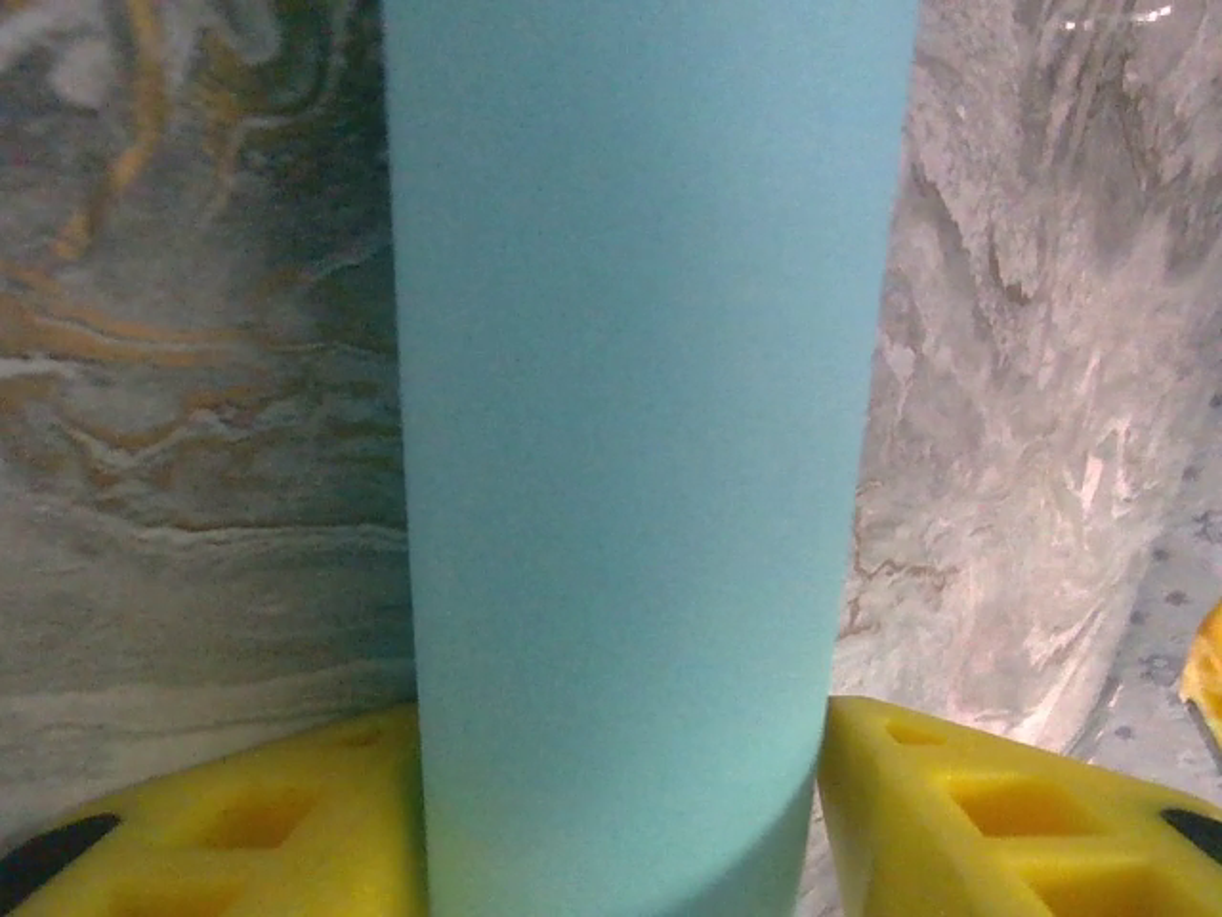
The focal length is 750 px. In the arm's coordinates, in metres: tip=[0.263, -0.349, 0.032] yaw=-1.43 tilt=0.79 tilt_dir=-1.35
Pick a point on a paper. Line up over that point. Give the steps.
Paper: at (631, 383)
Spot straight below the gripper: (631, 741)
Offset right in the picture ≈ -0.014 m
Offset up in the picture ≈ 0.052 m
Picture right, in the arm's axes = (cos(yaw), sin(yaw)) = (cos(-1.43), sin(-1.43)) = (0.140, -0.990)
Picture up, in the arm's axes = (-sin(yaw), cos(yaw)) = (0.990, 0.140)
Move = offset right · picture right + offset up · picture up = -0.014 · (0.140, -0.990) + 0.052 · (0.990, 0.140) = (0.050, 0.021) m
New position = tip + move = (0.263, -0.349) + (0.050, 0.021) = (0.313, -0.328) m
Distance to move = √(0.050² + 0.021²) = 0.054 m
Lined up before the move (within 0.02 m)? 0.054 ≥ 0.02, so no
